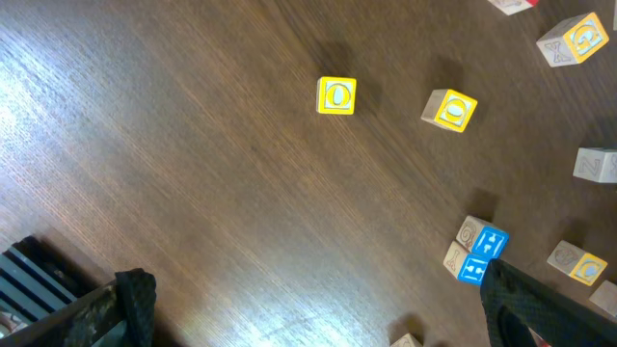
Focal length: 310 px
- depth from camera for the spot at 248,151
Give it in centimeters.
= 30.4
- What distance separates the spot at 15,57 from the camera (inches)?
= 10.8
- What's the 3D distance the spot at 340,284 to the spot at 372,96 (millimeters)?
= 202
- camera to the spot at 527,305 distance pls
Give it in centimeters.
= 7.1
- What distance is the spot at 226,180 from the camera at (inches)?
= 12.2
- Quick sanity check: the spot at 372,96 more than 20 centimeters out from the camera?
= Yes.
